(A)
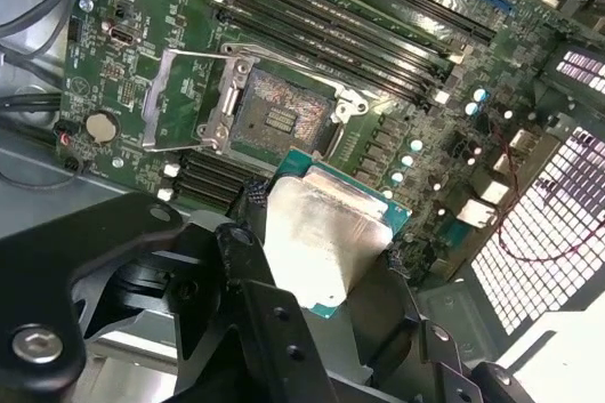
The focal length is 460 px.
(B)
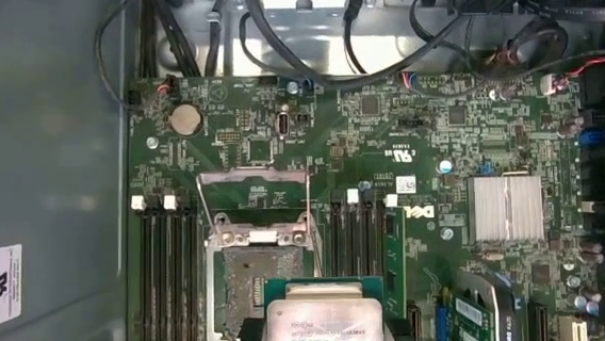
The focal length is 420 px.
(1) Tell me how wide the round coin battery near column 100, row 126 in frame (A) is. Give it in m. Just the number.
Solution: 0.022
